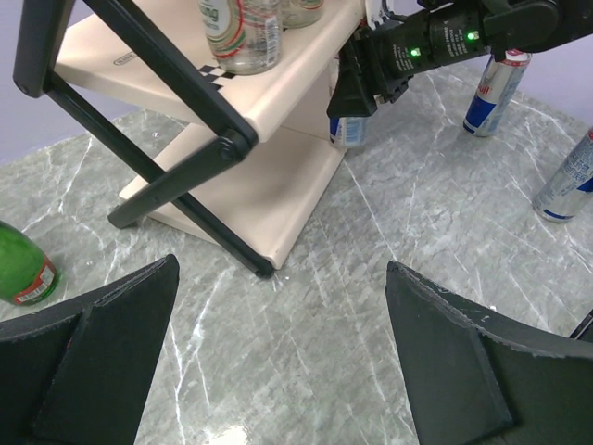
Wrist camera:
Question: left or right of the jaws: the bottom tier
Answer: left

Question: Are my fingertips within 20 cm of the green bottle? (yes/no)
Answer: no

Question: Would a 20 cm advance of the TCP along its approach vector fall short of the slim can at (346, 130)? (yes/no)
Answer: yes

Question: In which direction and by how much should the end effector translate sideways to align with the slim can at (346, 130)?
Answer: right: 7.4 cm

